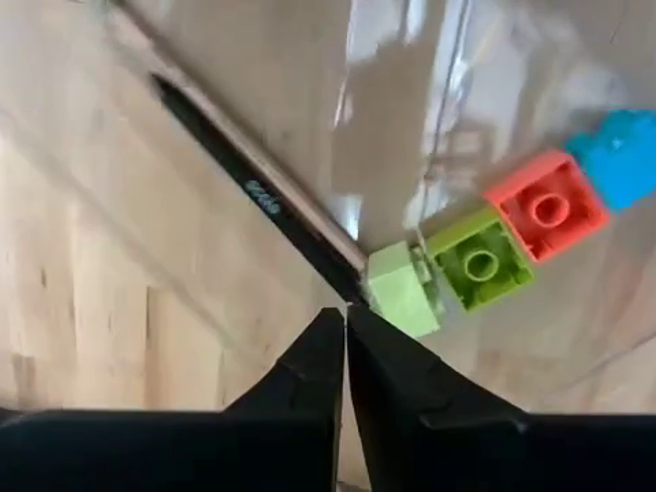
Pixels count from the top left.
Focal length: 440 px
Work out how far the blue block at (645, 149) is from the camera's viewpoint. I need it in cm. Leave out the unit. 15.0
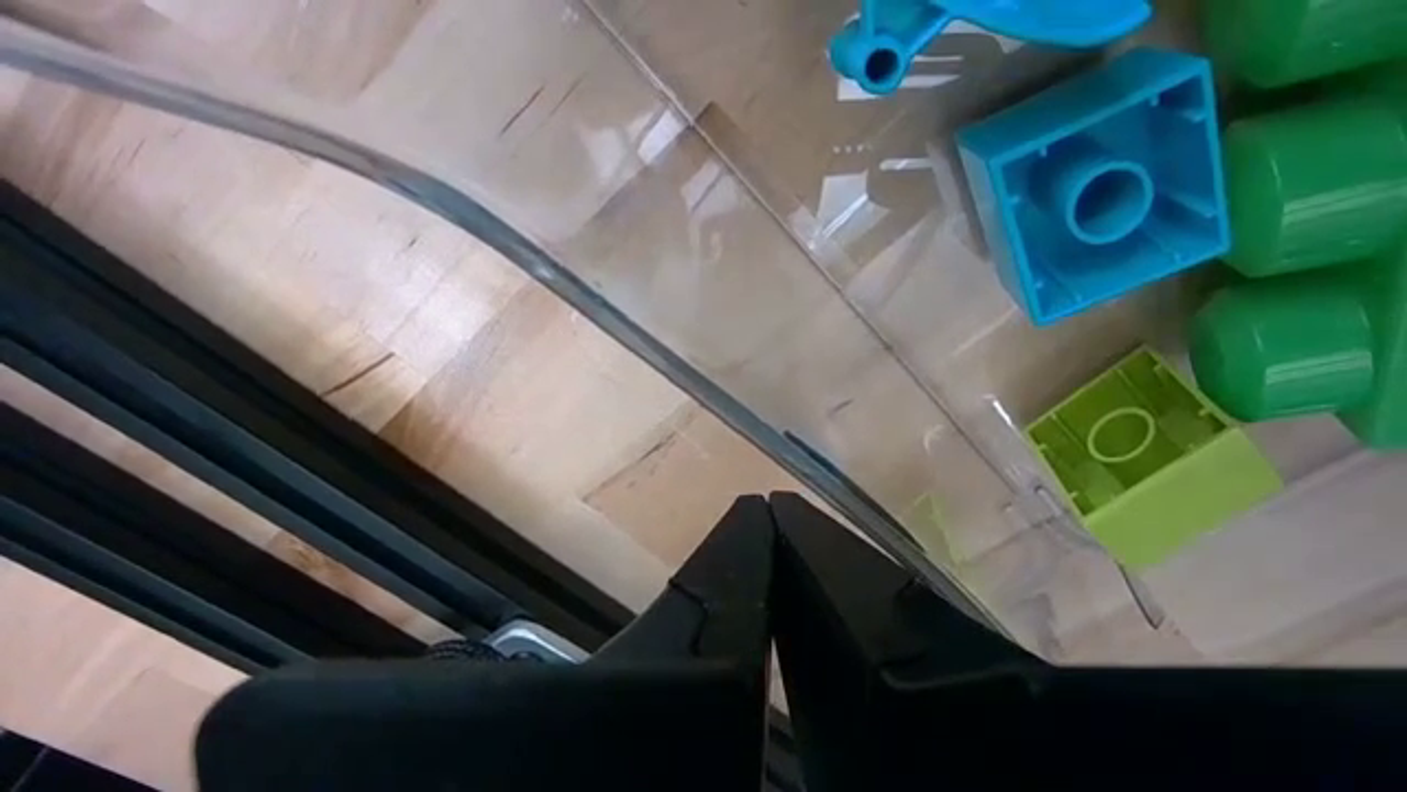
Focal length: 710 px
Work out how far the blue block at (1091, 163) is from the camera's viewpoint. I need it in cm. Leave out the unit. 11.4
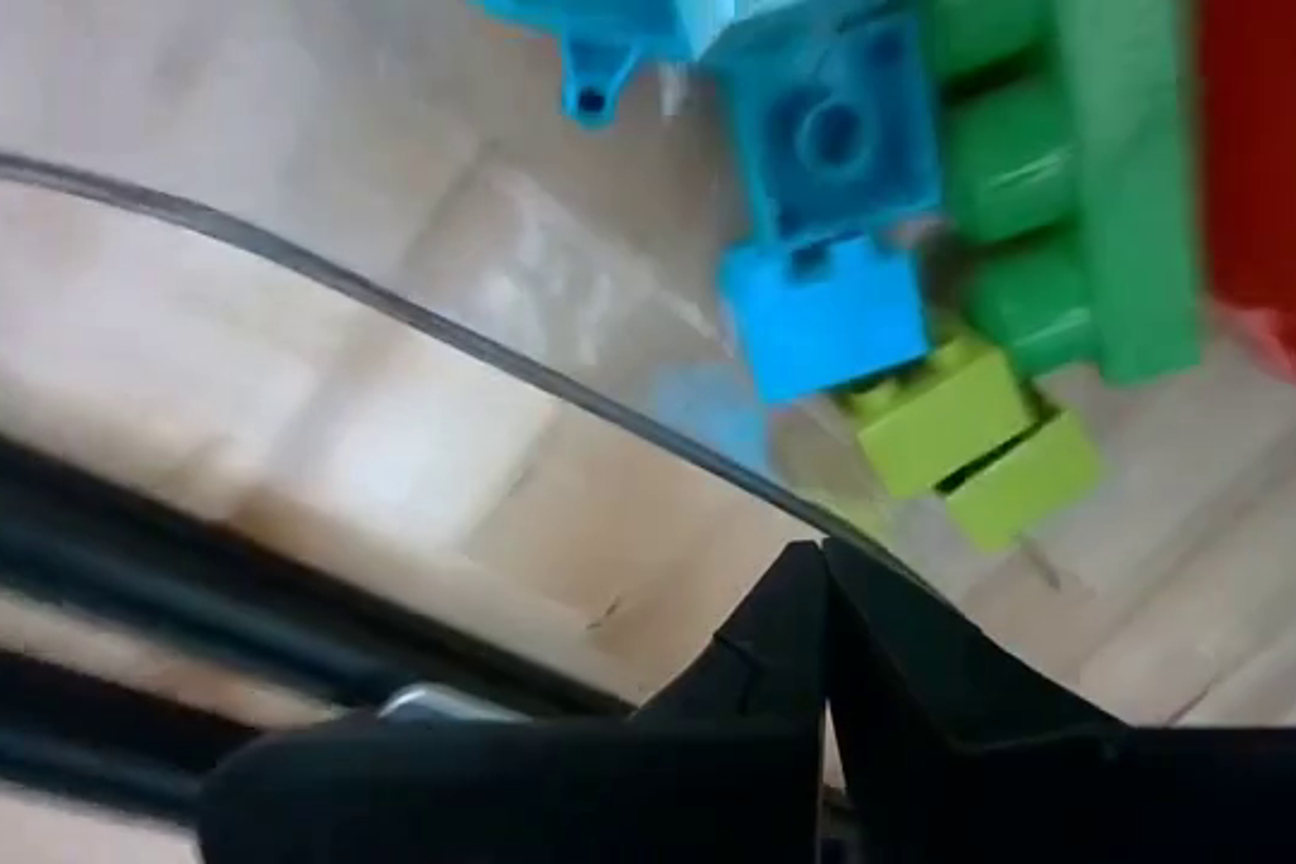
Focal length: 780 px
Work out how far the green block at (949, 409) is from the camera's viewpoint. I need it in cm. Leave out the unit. 16.8
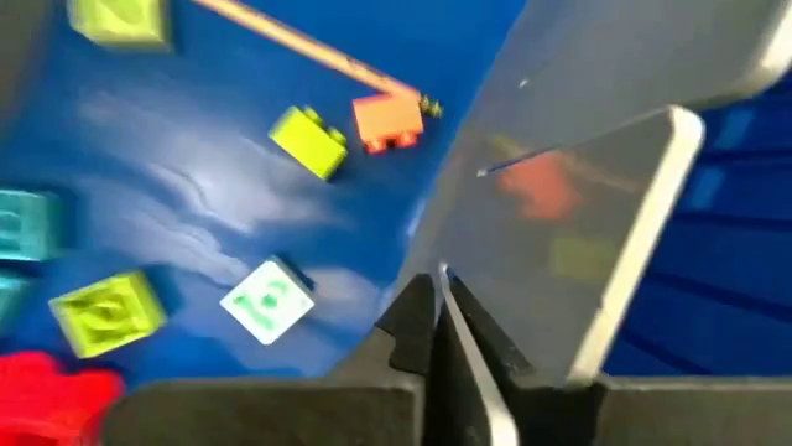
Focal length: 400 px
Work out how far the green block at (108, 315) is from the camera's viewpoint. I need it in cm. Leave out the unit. 20.8
